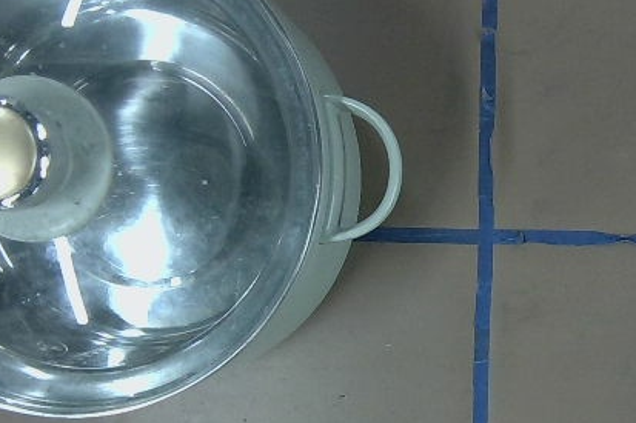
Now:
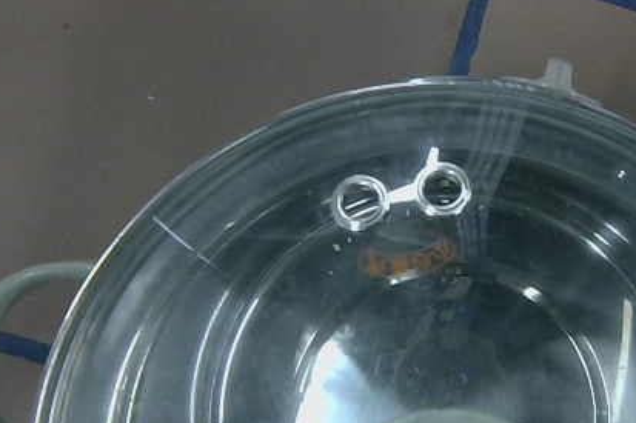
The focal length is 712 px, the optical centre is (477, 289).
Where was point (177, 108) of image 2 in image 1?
out of view
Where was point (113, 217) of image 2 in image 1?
out of view
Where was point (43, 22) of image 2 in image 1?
out of view
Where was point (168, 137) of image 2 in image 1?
out of view
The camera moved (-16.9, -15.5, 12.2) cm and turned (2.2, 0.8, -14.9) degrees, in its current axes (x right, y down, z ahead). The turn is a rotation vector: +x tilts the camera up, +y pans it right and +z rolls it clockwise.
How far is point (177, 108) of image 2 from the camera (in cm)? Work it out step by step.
In image 1: out of view, so can't triangulate
Estimated depth: about 33.4 cm
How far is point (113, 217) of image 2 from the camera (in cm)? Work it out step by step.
In image 1: out of view, so can't triangulate
Estimated depth: about 33.6 cm
